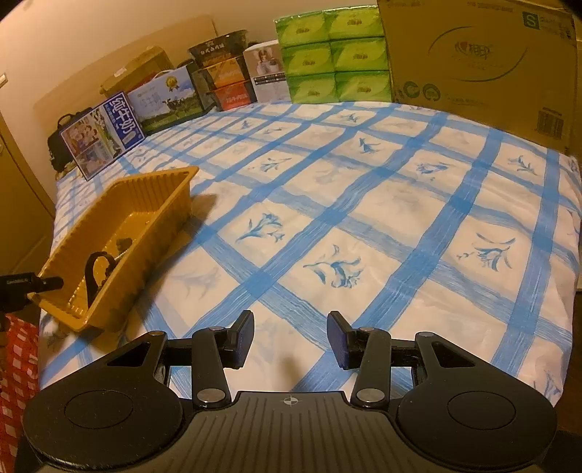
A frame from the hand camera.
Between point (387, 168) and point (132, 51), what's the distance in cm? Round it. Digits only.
177
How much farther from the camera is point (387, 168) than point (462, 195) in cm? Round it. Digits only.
7
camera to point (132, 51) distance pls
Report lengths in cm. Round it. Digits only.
112
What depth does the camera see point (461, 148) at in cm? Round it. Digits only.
35
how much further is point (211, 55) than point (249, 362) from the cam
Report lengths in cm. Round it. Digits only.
45
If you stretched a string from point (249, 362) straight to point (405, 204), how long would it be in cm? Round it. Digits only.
24
